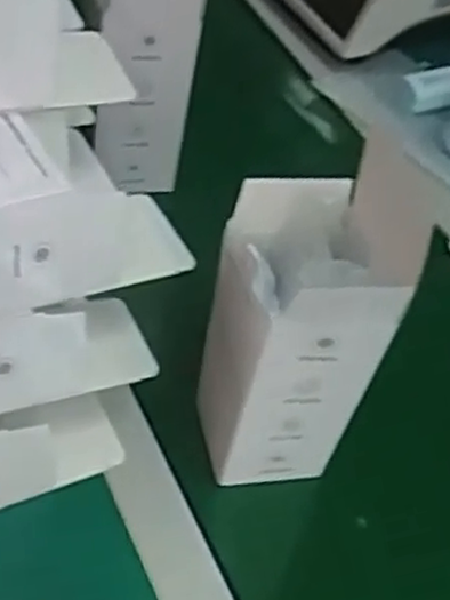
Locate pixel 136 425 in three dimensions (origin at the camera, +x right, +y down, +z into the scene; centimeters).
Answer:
(-6.3, 9.0, 62.9)

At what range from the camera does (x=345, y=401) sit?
52.8 centimetres

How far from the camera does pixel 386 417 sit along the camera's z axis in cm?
71.2

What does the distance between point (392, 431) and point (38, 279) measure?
35.7cm

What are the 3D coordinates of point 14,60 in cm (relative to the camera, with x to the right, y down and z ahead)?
(-11.0, -12.5, 45.8)

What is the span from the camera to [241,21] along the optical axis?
33.69 inches

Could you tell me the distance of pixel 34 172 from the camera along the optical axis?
453 mm

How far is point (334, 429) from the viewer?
0.549 m

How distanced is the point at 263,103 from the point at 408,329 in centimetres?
30.6

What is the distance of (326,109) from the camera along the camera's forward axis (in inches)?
35.25

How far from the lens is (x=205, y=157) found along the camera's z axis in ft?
2.967

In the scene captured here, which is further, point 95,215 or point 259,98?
point 259,98

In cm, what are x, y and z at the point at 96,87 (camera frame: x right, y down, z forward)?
(-7.2, -11.9, 49.5)

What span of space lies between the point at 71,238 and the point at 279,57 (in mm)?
471

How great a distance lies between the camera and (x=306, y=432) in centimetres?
55.3

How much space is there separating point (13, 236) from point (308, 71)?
51.1 centimetres

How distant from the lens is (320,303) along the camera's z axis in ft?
1.508

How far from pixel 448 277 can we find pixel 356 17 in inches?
12.38

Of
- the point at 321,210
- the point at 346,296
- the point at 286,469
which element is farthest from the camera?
the point at 286,469

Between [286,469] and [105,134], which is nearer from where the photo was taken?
[286,469]

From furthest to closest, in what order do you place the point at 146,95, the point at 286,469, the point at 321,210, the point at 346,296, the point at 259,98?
1. the point at 259,98
2. the point at 146,95
3. the point at 286,469
4. the point at 321,210
5. the point at 346,296

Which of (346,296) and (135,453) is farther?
(135,453)
